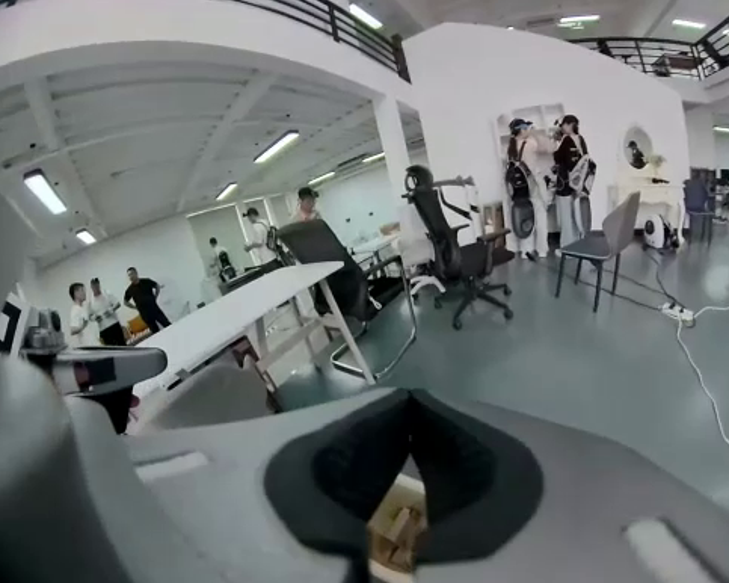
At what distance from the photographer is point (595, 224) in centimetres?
210.2

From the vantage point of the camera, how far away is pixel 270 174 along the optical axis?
526.1 cm

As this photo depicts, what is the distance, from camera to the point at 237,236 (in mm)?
6062

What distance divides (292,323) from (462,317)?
2.507 metres

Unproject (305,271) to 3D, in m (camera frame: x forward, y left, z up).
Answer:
(1.188, 0.305, 0.103)

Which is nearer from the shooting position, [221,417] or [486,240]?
[221,417]

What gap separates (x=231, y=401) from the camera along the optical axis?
1.700 ft

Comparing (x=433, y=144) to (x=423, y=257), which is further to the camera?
(x=433, y=144)

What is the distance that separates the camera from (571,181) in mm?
1696

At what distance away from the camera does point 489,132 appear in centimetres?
245.9

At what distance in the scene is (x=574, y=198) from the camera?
1762mm

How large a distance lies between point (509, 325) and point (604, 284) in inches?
42.38

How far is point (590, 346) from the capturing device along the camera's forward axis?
0.923m

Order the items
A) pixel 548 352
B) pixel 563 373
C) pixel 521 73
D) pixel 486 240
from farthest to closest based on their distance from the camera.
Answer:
1. pixel 521 73
2. pixel 486 240
3. pixel 548 352
4. pixel 563 373

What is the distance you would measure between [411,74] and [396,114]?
120.8 centimetres

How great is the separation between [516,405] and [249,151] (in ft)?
16.434

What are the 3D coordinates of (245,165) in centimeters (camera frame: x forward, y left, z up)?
(420.8, 255.1, 251.6)
